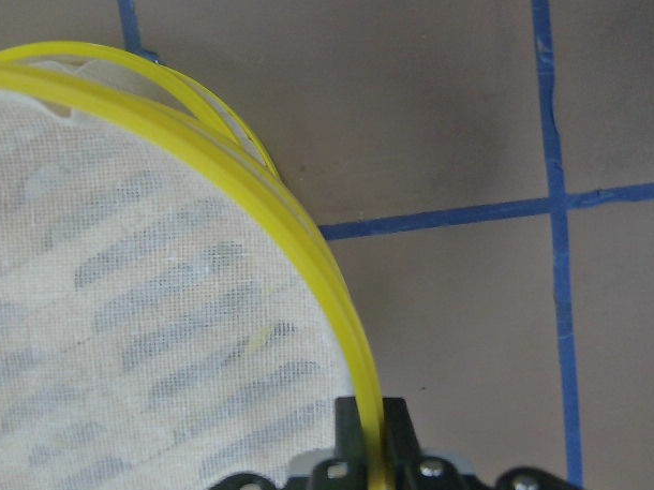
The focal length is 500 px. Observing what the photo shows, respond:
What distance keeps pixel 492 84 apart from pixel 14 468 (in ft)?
0.977

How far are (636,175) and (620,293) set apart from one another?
7.2 centimetres

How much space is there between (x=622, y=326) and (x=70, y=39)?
38.5cm

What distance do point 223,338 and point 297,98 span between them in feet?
0.588

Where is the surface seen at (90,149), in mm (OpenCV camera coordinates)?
(-74, -30, 156)

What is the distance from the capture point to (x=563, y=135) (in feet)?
0.969

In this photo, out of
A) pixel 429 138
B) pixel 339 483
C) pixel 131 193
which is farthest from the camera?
pixel 429 138

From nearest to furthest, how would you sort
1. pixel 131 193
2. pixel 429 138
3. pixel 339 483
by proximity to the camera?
pixel 339 483 → pixel 131 193 → pixel 429 138

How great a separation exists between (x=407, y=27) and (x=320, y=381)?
0.219 m

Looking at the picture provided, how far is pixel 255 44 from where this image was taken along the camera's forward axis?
0.300 meters

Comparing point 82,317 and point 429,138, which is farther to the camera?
point 429,138

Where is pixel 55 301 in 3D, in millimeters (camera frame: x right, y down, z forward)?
(-94, 20, 173)

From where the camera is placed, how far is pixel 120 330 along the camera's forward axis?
175mm

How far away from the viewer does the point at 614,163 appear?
0.969ft

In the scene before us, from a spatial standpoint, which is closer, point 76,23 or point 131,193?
point 131,193

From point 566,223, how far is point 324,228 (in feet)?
0.486

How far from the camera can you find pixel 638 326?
30.8cm

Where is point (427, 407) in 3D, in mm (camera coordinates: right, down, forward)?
(66, 107, 327)

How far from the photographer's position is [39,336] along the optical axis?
175mm

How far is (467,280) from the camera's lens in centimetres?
31.2

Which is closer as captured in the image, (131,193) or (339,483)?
(339,483)

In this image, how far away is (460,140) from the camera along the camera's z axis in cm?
30.0

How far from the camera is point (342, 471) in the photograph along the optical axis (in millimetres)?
112
